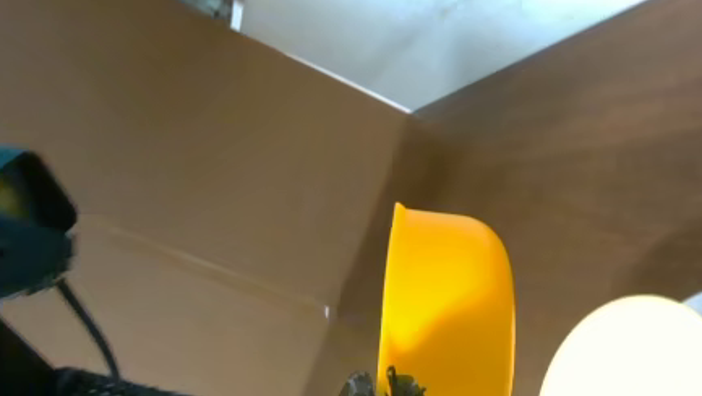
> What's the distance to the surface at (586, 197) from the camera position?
About 43.9 centimetres.
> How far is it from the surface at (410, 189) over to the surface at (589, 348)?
About 59.5 centimetres.
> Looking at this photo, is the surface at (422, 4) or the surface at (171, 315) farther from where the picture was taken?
The surface at (171, 315).
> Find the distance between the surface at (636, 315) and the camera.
About 24.5 centimetres.
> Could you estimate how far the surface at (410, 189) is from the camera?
About 85.3 centimetres.
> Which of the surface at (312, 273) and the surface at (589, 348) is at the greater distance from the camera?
The surface at (312, 273).
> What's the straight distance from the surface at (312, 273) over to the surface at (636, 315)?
About 76.0 centimetres.
